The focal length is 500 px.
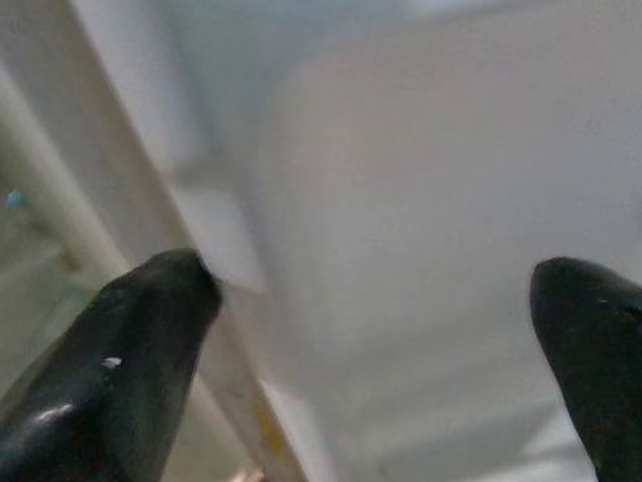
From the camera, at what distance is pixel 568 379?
8.5 cm

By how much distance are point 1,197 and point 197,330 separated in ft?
0.809

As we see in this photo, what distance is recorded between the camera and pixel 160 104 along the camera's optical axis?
0.274 ft

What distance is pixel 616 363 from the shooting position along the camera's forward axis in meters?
0.070

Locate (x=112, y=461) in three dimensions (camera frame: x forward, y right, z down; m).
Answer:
(0.063, -0.026, 0.028)

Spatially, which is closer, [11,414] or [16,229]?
[11,414]

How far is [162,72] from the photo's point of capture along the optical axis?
0.082 meters

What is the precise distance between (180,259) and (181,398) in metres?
0.025

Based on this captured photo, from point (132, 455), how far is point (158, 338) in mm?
16

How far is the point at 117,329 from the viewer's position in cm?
6.8

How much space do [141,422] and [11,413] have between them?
16mm

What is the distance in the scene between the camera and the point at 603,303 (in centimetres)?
7.4

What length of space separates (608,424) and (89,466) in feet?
0.238

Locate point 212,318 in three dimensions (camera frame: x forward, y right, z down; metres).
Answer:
(0.102, -0.022, 0.016)

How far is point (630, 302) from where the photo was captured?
2.74 inches

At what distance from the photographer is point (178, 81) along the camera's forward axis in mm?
84

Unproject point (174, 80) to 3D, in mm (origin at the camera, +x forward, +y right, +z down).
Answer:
(84, -24, -26)

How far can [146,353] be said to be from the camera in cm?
7.0
